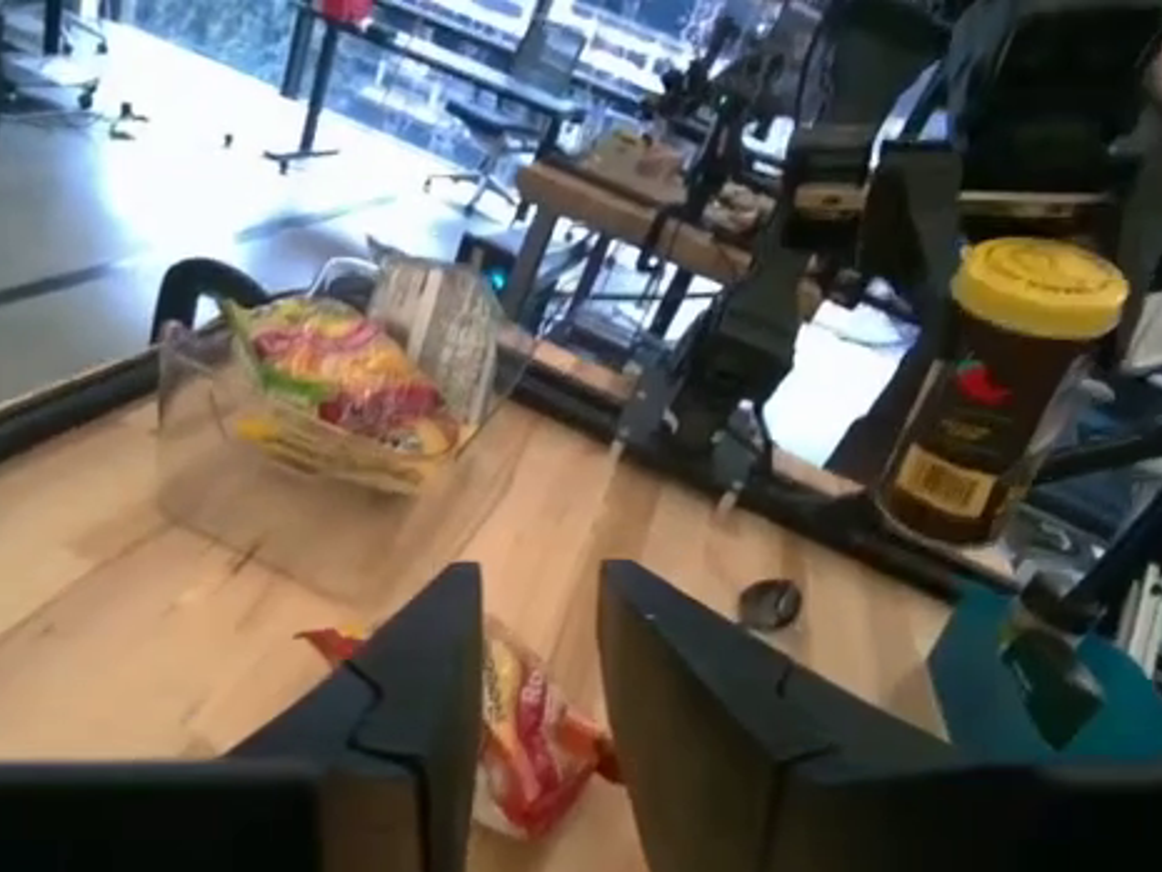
If a sheet slid horizontally across the camera's lens and covered the jar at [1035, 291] before the packet at [548, 748], which side did it come in from, right or left?
A. right
B. left
Answer: A. right
Is a small rightward camera yaw a good way to centre the jar?
A. yes
B. no
Answer: A. yes
Reading the picture as a north-up map, is the jar further south than the packet at [548, 748]?
A. no
B. yes
Answer: A. no
Viewed upside down, would the jar look higher in the photo than the packet at [548, 748]?
A. no
B. yes
Answer: A. no
